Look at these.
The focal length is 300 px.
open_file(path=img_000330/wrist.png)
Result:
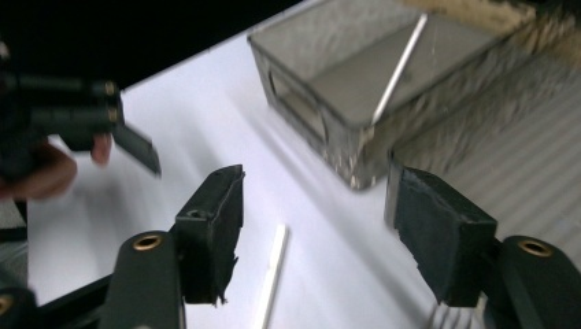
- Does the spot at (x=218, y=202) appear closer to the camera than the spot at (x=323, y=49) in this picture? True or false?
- true
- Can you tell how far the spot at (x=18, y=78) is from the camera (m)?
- 0.195 m
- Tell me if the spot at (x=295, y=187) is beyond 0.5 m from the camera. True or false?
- false
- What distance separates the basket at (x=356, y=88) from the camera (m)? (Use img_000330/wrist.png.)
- 0.309 m
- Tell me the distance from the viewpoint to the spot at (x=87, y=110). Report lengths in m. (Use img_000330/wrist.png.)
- 0.196 m
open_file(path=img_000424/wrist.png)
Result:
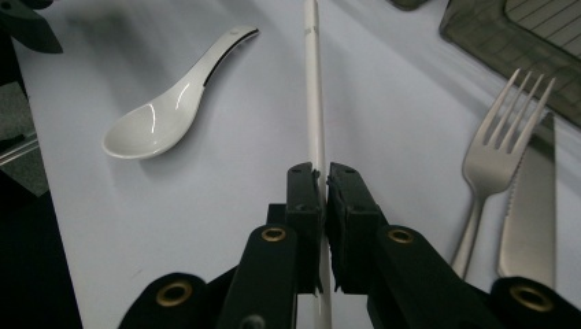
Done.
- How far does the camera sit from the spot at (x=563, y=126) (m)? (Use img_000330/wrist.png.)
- 0.235 m
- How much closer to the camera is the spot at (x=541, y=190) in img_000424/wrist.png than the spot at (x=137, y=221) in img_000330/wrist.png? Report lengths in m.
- 0.121 m
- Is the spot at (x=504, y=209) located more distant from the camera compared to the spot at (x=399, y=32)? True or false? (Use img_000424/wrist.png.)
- false
